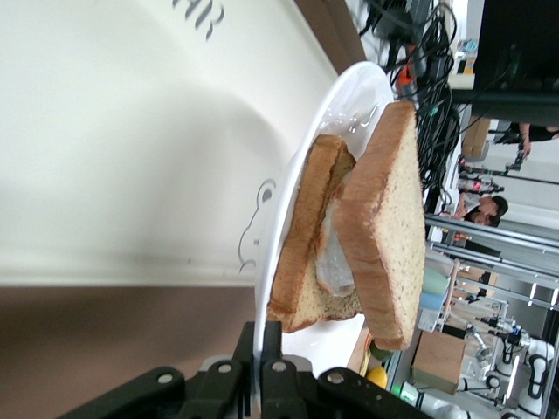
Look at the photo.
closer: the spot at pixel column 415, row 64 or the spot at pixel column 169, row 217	spot at pixel column 169, row 217
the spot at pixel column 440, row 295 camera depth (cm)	103.4
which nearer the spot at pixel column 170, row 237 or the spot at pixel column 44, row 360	spot at pixel column 44, row 360
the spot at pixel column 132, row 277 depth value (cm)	23.4
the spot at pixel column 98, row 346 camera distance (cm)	22.4
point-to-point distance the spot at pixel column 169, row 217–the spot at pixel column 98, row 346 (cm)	9.8
